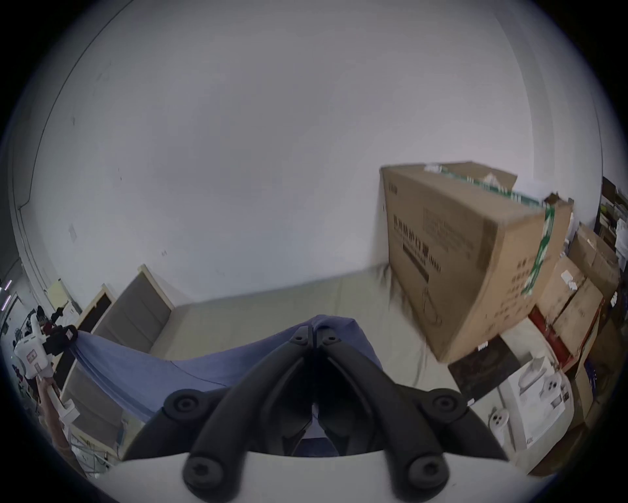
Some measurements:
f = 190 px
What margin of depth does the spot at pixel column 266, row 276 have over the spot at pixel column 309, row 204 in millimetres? 184 mm.
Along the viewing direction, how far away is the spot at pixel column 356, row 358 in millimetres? 72 mm.
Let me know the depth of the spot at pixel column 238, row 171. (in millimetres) 708 mm.
